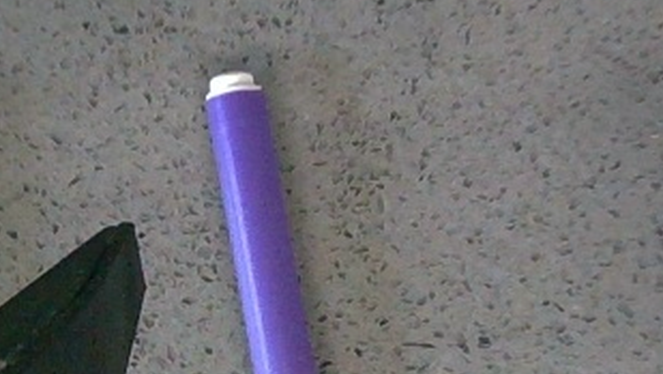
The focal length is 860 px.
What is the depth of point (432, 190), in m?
0.23
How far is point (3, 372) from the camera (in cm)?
7.2
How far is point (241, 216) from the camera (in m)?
0.22
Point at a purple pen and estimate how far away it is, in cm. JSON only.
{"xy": [237, 110], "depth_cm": 22.3}
